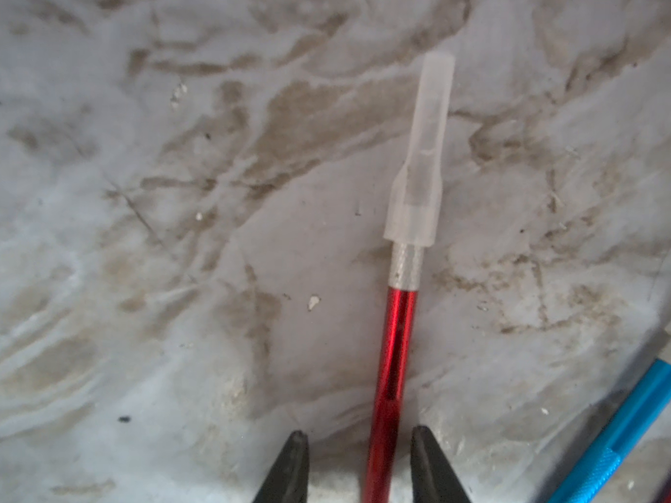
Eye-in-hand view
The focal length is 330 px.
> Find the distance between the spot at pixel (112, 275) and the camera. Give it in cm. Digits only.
9.0
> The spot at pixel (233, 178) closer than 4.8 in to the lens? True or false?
true
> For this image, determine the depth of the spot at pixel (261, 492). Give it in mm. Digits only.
70
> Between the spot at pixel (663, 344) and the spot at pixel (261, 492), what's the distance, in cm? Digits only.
11.7
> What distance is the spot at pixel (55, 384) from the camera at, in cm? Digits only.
9.4
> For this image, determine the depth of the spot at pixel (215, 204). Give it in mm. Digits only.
87
